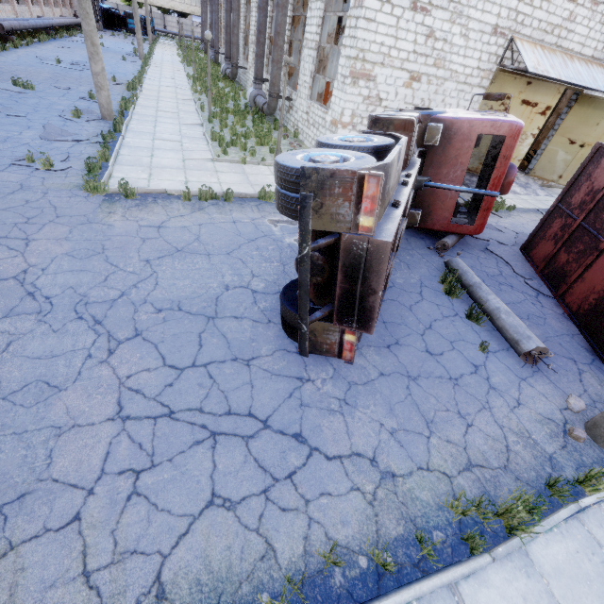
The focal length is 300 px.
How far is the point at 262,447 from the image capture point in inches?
142

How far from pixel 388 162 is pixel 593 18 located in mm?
17127

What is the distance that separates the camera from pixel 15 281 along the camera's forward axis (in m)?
4.93

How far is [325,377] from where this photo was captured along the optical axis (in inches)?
179

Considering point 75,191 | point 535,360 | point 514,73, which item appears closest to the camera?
point 535,360

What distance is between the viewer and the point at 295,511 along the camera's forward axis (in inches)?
125

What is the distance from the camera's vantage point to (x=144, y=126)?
12695mm

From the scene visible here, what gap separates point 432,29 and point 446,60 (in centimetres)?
130

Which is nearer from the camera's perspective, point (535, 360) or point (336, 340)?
point (336, 340)

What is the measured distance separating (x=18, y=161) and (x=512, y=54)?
17.2 meters

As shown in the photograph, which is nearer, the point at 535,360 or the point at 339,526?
the point at 339,526

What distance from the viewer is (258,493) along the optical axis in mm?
3246

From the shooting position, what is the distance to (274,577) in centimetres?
276

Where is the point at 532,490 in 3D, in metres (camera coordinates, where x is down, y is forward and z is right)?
(2.36, 3.78, 2.89)

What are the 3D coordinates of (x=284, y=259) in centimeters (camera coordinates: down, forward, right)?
(-97, 682, -39)

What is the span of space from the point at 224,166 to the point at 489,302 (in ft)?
30.6

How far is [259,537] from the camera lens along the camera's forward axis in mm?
2959

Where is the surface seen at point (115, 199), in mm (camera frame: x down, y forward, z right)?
(-2565, 7566, -4670)

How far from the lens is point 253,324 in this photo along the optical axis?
5125 mm

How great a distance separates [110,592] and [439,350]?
522 centimetres

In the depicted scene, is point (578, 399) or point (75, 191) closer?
point (578, 399)

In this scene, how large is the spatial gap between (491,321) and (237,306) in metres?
5.09

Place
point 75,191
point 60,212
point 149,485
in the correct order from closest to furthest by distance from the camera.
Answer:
point 149,485
point 60,212
point 75,191
